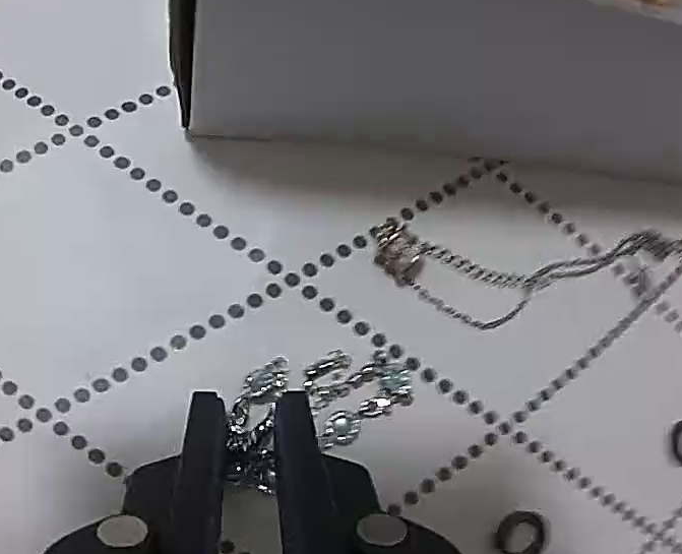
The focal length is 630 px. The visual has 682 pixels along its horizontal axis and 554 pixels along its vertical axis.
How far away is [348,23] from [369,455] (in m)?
0.090

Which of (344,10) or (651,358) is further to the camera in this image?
(651,358)

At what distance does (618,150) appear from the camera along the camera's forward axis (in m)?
0.156

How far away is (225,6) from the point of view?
9.6 centimetres

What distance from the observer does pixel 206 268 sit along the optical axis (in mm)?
137

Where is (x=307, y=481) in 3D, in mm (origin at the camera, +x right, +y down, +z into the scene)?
(-5, 32, 94)

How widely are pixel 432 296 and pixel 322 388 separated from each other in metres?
0.035

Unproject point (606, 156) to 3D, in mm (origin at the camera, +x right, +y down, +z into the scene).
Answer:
(74, -32, 160)

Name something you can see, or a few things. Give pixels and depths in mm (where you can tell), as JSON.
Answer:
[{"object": "open white cardboard box", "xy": [495, 66], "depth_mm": 118}, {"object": "pendant", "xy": [505, 274], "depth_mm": 155}, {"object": "silver link bracelet", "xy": [344, 430]}]

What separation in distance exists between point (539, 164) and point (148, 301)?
0.109m

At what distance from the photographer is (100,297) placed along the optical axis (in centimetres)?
12.9

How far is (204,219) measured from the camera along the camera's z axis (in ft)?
0.458

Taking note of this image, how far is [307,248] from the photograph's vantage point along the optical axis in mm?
144

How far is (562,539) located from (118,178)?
141mm

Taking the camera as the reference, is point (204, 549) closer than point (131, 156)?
Yes

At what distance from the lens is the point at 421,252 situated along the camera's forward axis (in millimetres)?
151

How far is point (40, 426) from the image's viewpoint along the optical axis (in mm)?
119

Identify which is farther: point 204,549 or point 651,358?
point 651,358
